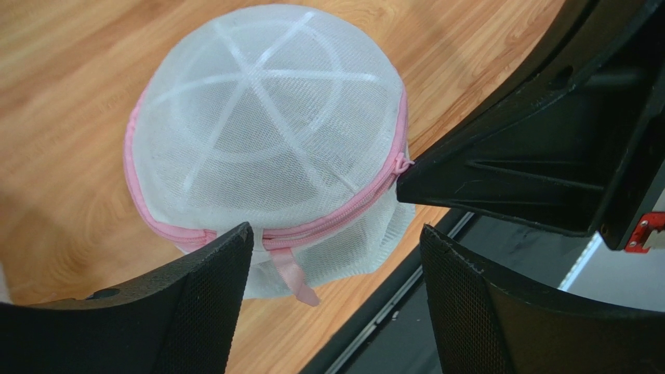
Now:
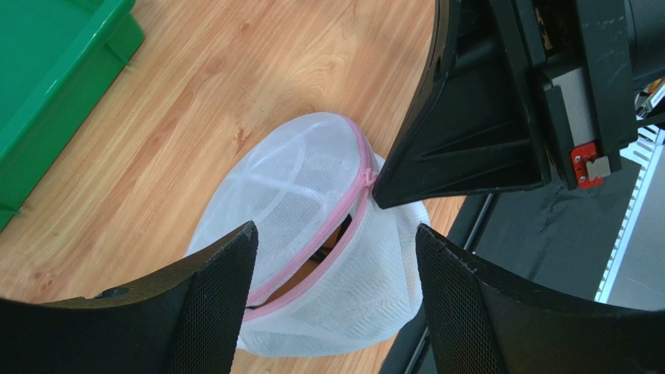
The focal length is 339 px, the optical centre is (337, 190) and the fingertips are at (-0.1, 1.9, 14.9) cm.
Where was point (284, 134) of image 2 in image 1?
[325, 56]
